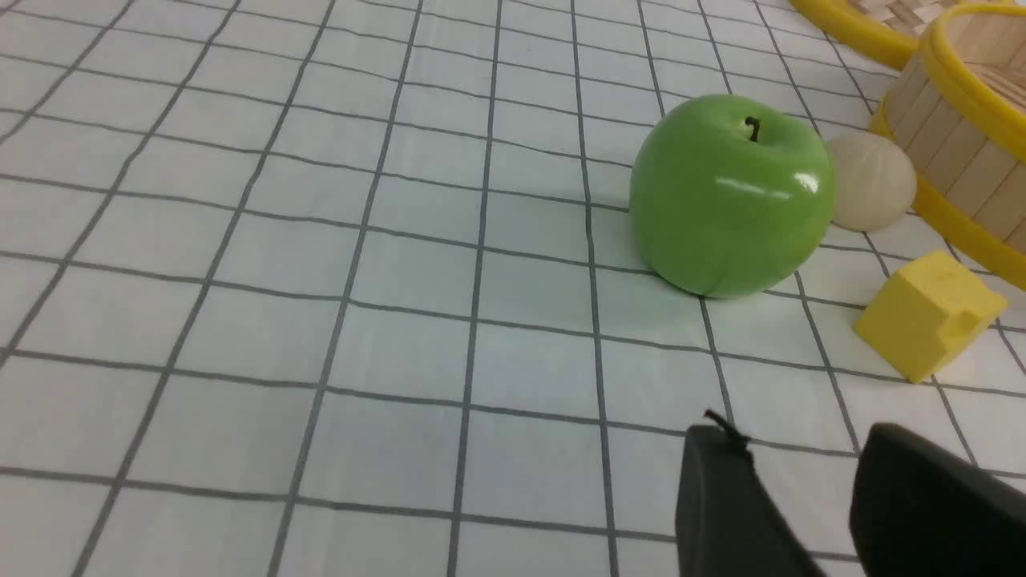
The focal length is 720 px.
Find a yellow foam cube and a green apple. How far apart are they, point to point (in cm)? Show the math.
Yellow foam cube: at (935, 305), depth ≈ 27.5 cm
Green apple: at (732, 177), depth ≈ 25.7 cm
Offset in the image plane ≈ 9.4 cm
Depth offset = 27.5 - 25.7 = 1.8 cm
Total distance = √(offset in the image plane² + depth offset²) = √(9.4² + 1.8²) = 9.6 cm
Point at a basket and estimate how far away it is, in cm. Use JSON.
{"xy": [949, 114], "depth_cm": 36.4}
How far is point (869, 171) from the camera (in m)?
0.337
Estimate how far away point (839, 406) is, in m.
0.272
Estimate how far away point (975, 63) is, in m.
0.473
